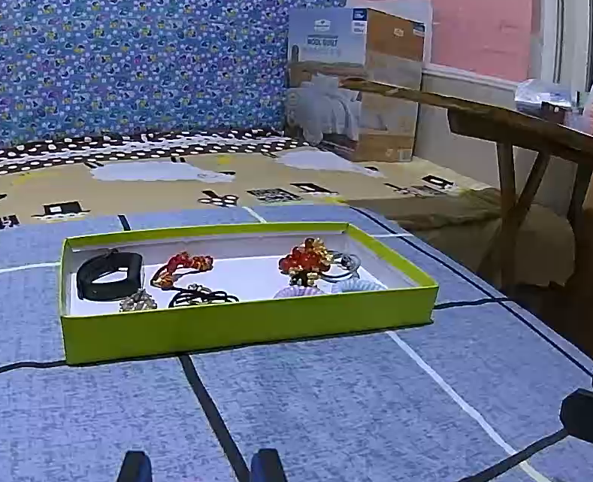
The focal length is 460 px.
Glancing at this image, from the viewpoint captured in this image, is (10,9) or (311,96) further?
(311,96)

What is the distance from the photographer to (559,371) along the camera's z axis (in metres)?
0.325

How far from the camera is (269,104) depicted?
172.0 centimetres

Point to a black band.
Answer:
[109, 276]

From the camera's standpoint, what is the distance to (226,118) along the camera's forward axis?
1.647 meters

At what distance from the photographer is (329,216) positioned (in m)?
0.602

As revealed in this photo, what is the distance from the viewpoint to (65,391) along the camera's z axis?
0.740 ft

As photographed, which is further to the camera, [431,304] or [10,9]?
[10,9]

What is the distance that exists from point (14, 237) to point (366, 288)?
14.62 inches

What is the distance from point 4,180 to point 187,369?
97.4cm

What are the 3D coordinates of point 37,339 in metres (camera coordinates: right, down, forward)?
(-0.172, 0.061, 0.270)

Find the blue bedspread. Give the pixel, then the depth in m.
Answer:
(54,428), 0.195 m

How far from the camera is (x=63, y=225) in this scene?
482 millimetres

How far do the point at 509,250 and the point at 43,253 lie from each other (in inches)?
36.69

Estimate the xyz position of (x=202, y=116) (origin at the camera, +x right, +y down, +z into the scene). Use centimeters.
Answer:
(-31.5, -45.2, 159.9)

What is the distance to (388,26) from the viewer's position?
1.380 meters

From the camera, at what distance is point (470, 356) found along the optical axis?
0.326 metres

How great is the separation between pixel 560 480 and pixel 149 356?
26.3 centimetres

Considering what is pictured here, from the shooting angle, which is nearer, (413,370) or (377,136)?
(413,370)
